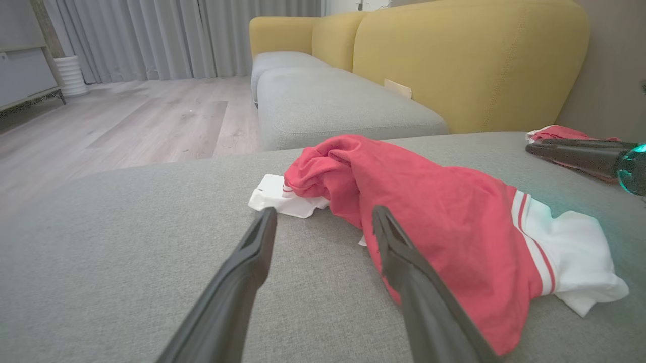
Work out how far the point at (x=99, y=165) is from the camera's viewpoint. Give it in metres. Approx. 1.172 m
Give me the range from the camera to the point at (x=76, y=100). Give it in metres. Approx. 2.242 m
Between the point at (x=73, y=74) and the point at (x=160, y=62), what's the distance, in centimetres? Approx. 99.0 cm
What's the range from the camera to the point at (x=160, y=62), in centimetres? Approx. 306.3 cm
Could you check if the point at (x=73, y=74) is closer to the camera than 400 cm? Yep
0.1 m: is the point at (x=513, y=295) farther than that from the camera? Yep
